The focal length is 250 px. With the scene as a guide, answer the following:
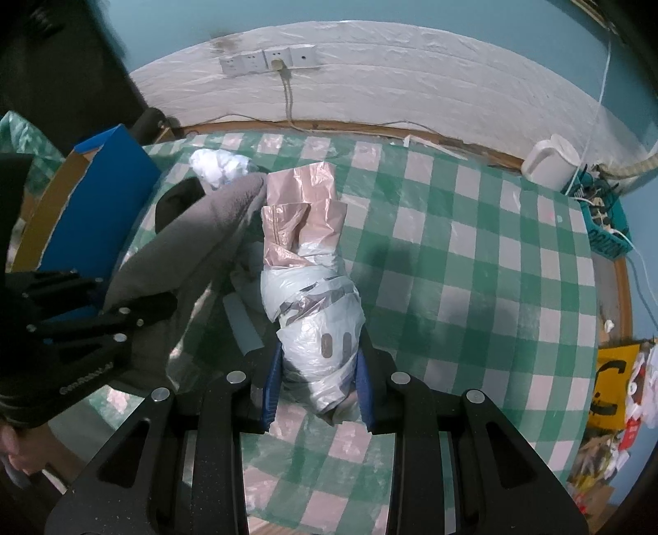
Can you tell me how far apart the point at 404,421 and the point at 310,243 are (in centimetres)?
8.0

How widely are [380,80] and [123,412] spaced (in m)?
0.922

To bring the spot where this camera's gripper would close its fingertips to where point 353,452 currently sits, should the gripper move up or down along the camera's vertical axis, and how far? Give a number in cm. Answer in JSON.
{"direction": "down", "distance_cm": 11.9}

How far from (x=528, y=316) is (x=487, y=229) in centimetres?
10.4

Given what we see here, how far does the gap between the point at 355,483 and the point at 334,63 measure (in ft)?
2.927

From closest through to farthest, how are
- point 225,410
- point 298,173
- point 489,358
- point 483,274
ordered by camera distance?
point 225,410 → point 298,173 → point 489,358 → point 483,274

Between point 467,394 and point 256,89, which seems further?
point 256,89

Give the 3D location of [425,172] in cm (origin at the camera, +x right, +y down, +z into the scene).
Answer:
(11.9, -10.4, 25.0)

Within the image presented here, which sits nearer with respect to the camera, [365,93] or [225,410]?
[225,410]

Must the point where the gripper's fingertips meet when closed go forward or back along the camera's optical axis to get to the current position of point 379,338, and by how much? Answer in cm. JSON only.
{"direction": "forward", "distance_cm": 8.4}

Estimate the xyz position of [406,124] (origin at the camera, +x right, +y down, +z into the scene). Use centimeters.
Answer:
(29.6, -47.7, 72.6)

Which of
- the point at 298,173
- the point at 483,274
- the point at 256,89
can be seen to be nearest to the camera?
the point at 298,173

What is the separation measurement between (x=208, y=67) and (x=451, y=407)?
1.037 meters

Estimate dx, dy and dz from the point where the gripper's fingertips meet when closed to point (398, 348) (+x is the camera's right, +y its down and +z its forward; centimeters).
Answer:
(6.9, 3.6, 7.8)

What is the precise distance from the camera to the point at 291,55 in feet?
1.882

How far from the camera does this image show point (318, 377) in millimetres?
93

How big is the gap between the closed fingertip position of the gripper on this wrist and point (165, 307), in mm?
105

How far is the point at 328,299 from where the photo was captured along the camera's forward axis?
0.100 meters

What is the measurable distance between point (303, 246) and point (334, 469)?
187mm

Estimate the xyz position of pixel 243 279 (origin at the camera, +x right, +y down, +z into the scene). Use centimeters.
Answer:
(-7.1, 1.2, 23.5)

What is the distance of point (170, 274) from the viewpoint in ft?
0.478

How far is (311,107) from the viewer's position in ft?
2.499

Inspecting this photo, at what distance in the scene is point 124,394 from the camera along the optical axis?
192 mm

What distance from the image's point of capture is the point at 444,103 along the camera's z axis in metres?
0.591

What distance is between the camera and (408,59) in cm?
50.0

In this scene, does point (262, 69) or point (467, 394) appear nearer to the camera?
point (467, 394)

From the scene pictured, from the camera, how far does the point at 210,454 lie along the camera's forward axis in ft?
0.148
